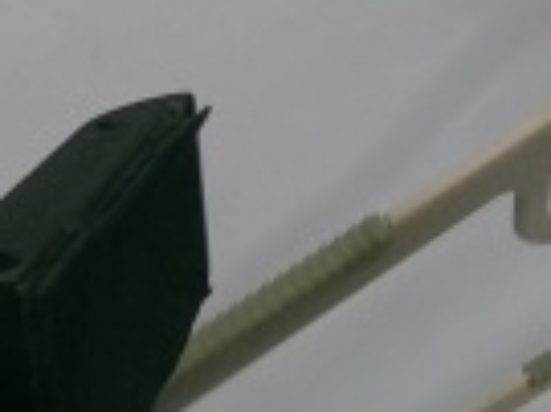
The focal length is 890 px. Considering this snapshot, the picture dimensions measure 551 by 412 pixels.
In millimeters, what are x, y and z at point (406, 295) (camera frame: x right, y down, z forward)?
(36, 24, 242)

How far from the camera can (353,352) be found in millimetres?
236

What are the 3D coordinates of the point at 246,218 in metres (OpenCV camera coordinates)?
(-0.007, 0.003, 0.265)

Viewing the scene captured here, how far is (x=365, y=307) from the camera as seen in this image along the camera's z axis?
0.796ft

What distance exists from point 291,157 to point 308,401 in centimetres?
7.7

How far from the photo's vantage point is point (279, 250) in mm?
257

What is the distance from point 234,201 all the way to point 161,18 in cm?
8.8

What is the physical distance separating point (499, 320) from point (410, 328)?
0.024m

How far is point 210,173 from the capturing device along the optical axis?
277mm

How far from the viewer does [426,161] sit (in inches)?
10.41

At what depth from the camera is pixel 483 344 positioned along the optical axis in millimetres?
230

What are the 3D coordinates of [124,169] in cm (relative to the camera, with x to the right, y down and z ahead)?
(-1.3, -0.3, 8.3)

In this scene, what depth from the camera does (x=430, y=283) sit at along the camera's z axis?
9.53 inches

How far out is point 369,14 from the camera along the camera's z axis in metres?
0.305

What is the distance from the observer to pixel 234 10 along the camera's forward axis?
317 mm

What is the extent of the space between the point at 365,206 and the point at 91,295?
0.188 meters
